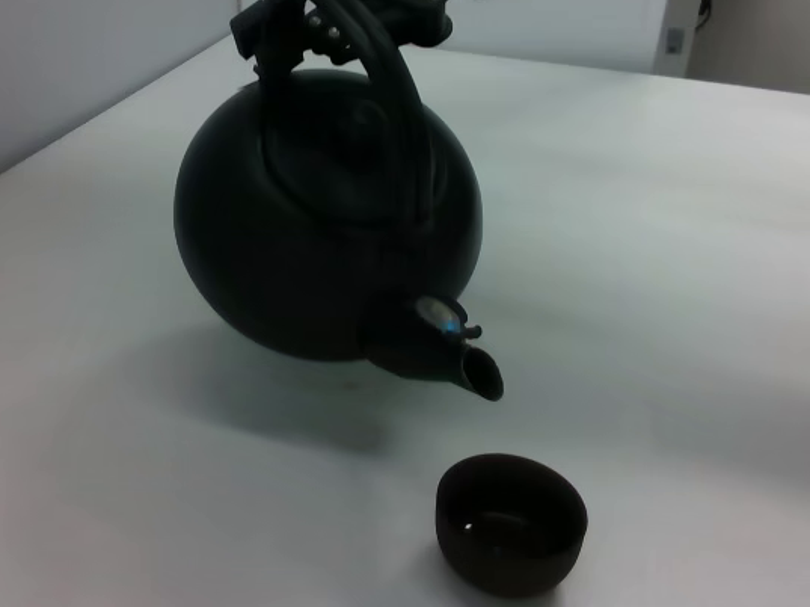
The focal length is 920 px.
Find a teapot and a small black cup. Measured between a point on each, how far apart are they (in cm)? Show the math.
Teapot: at (328, 237), depth ≈ 34.5 cm
Small black cup: at (509, 524), depth ≈ 33.9 cm
Difference across the image ≈ 12.4 cm
Depth difference = 34.5 - 33.9 = 0.6 cm
Straight-line distance = √(difference across the image² + depth difference²) = √(12.4² + 0.6²) = 12.4 cm
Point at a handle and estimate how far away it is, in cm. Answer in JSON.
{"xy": [388, 80], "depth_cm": 32.7}
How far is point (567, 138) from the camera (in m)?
0.690
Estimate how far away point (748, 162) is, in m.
0.652
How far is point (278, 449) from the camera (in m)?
0.385
